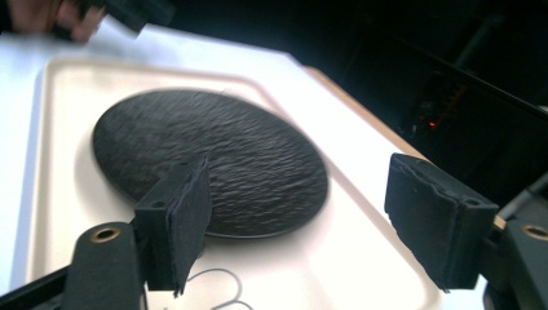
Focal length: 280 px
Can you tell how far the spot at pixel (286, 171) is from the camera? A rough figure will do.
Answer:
27 centimetres.
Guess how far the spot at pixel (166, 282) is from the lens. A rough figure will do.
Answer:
7 centimetres.
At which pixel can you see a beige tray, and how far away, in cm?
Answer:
(63, 129), 24 centimetres
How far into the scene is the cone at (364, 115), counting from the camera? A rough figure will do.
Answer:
The camera can't see the cone from here.
